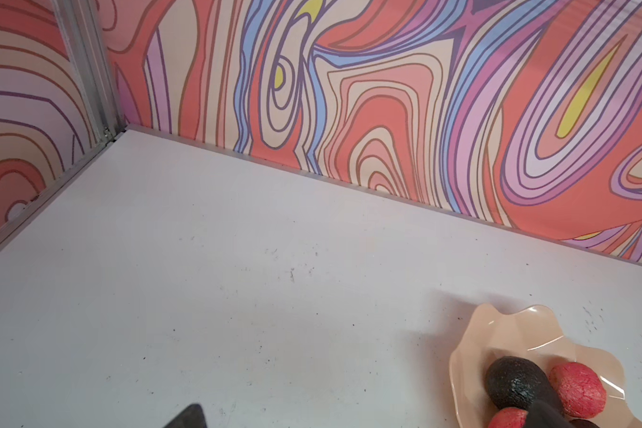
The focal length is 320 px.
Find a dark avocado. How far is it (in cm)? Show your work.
Pixel: (516, 379)
Edge pixels: (485, 381), (550, 385)
Size in the image = √((550 − 485)² + (385 − 381)²) = 65 px
True size ≈ 6.9 cm
Depth = focal length × true size / size in the image = 320 × 6.9 / 65 = 34.0 cm
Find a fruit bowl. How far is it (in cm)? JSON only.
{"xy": [525, 334], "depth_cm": 41.8}
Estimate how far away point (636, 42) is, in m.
0.459
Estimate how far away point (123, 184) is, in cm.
44.3
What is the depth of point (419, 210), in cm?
59.6
